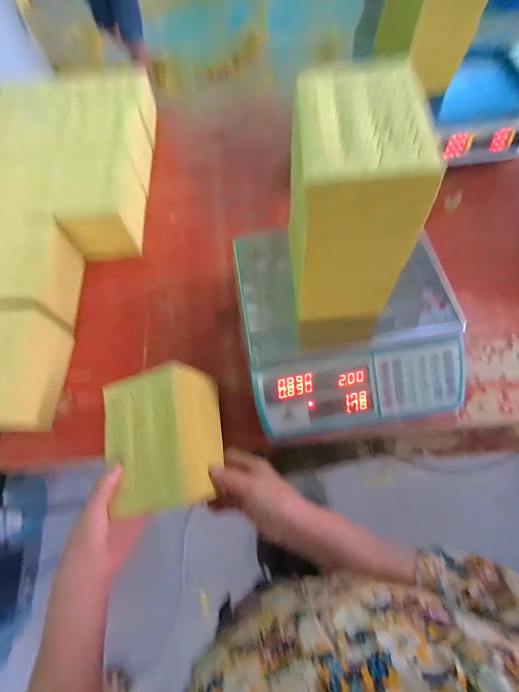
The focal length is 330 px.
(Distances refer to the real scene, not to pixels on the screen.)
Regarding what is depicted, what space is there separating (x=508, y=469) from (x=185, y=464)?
131.6cm

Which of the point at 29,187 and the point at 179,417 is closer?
the point at 179,417

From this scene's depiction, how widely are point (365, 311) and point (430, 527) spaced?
3.510 ft

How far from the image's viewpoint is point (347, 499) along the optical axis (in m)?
1.208

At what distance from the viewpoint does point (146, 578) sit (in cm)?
110.6

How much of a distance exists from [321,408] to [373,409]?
0.243ft

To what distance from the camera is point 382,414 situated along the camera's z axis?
46.5 cm

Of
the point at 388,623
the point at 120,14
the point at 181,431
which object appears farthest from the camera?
the point at 120,14

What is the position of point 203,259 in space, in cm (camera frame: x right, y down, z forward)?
(-11.2, -17.2, 65.7)

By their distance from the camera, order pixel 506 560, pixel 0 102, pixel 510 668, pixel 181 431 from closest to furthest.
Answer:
pixel 510 668, pixel 181 431, pixel 0 102, pixel 506 560

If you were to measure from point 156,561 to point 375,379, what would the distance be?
1.097 meters

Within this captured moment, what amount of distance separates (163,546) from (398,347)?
112.2 cm

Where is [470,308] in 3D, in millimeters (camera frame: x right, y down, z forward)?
(362, -64, 567)

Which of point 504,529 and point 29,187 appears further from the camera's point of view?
point 504,529

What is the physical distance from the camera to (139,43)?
1873 mm

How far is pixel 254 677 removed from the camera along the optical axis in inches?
8.60

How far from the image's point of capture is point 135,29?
5.993 ft

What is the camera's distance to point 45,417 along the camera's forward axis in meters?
0.518

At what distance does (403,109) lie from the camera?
11.91 inches

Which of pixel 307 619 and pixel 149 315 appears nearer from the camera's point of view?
pixel 307 619

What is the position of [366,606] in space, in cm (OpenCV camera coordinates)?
(8.2, 19.9, 25.2)

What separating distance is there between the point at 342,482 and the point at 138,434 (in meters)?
1.012

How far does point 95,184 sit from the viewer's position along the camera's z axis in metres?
0.616
